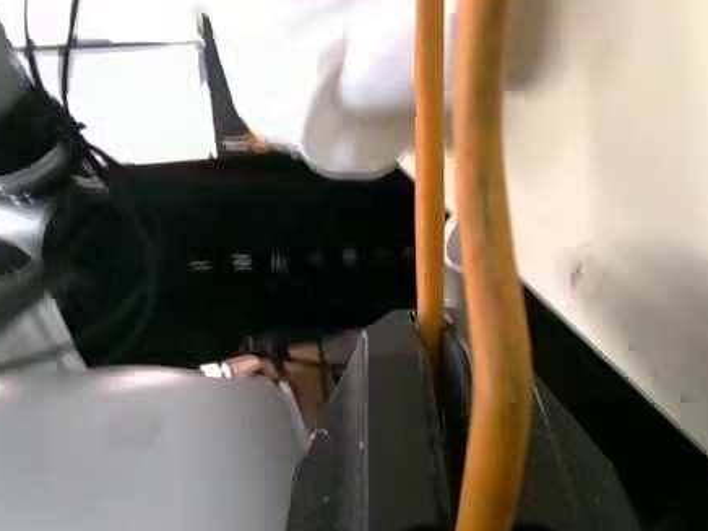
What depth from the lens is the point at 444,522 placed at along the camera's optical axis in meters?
0.058

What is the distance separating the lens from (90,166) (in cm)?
40.6

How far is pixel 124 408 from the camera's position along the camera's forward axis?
9.60 inches

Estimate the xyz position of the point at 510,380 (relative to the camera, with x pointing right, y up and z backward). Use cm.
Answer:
(1.4, -1.0, -5.6)

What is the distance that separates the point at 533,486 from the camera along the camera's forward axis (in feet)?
0.201

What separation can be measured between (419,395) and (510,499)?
1.6 centimetres

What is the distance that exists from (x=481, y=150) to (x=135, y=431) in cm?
21.3

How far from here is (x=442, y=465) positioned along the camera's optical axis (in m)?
0.063

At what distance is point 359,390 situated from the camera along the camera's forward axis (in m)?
0.072

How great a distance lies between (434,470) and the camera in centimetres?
6.2

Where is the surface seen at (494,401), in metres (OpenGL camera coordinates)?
(0.012, -0.012, -0.056)

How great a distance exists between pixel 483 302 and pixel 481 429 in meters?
0.012

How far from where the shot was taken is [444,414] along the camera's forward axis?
0.075 meters

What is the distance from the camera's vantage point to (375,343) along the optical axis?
0.077 m

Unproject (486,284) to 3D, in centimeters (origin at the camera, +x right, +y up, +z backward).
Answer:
(1.2, -0.2, -5.6)

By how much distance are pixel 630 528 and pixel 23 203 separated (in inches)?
16.03
